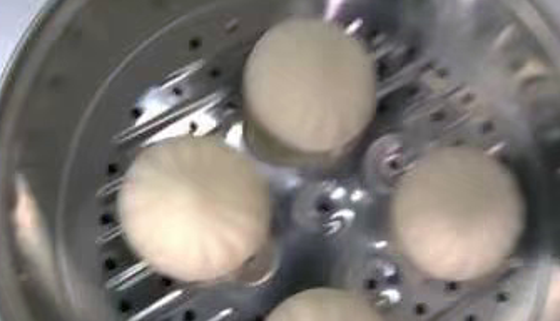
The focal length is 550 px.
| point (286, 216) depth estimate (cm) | 32.3 |
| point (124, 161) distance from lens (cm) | 33.1 |
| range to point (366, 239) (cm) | 31.8 |
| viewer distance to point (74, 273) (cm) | 30.5 |
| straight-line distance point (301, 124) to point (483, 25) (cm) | 12.3 |
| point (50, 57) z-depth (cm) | 27.7 |
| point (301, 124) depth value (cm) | 30.6 |
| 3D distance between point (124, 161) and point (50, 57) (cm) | 7.4 |
